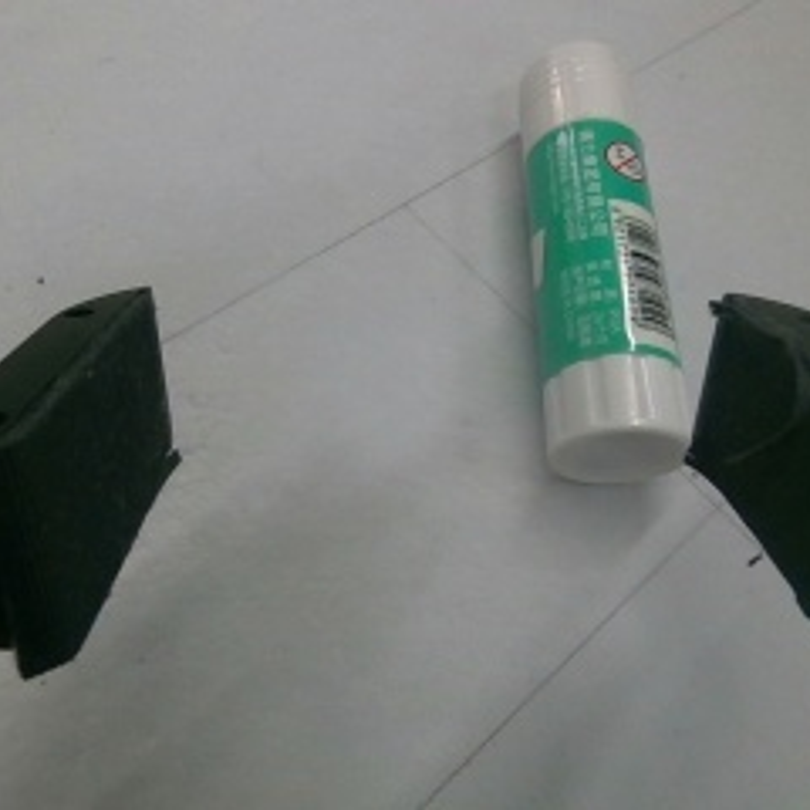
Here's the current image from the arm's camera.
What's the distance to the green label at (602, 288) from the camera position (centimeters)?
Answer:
~13.1 centimeters
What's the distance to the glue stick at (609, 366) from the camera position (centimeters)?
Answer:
~12.4 centimeters
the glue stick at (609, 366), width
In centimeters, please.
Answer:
~2.3 centimeters
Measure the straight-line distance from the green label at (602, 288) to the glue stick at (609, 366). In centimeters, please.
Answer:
~1.6 centimeters
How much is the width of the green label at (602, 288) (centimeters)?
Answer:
~2.3 centimeters
